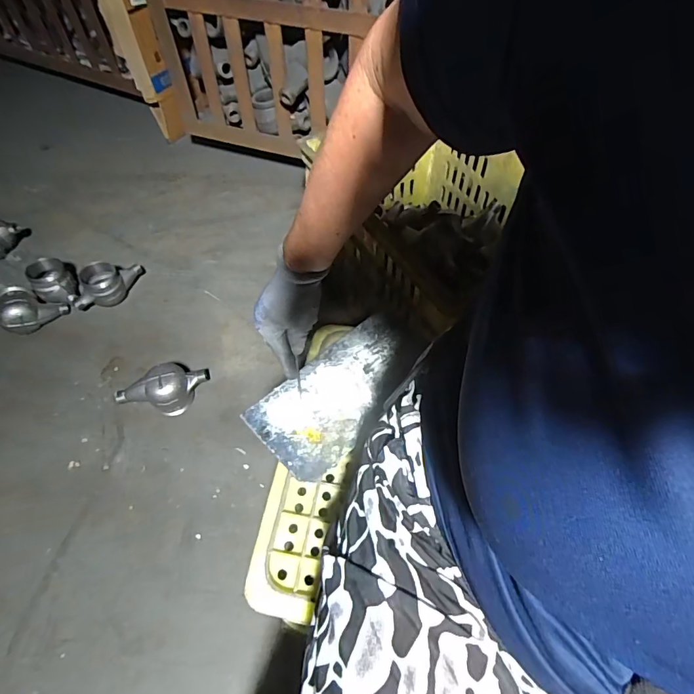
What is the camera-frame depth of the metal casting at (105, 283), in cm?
97.9
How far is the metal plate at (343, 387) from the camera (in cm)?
53.3
